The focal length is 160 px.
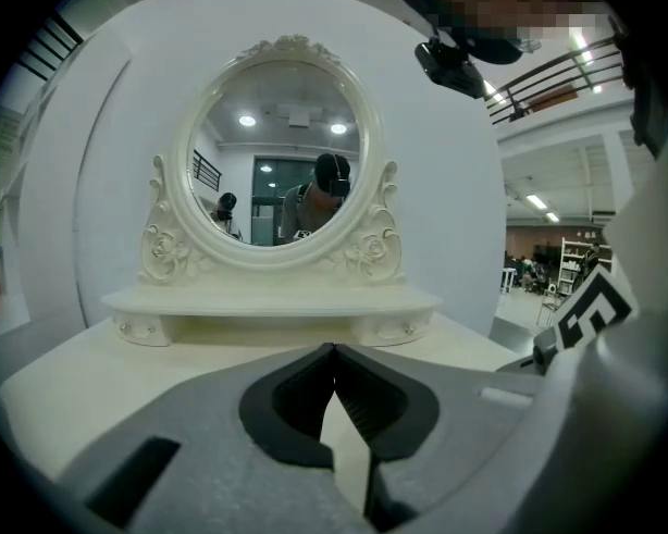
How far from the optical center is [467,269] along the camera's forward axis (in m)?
0.482

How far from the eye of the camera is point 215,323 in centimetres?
27.6

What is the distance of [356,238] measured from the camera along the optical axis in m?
0.341

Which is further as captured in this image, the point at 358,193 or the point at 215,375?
the point at 358,193

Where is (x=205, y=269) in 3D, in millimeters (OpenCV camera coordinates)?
(-266, 5, 286)

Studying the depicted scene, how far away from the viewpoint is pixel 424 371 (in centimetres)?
6.3

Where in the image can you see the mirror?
(273,169)

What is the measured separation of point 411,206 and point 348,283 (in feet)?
0.894

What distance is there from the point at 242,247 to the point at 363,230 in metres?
0.254

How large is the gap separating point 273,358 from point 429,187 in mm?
528

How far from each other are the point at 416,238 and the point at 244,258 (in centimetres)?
42.5

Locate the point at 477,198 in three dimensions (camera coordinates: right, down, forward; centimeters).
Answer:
(52.3, -24.8, 45.9)

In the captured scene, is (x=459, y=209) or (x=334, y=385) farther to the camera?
(x=459, y=209)

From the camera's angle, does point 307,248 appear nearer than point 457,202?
Yes

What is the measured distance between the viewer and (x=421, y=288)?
0.444 meters

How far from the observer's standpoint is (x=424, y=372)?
63 mm

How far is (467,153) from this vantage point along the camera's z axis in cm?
42.5

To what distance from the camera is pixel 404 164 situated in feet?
1.240
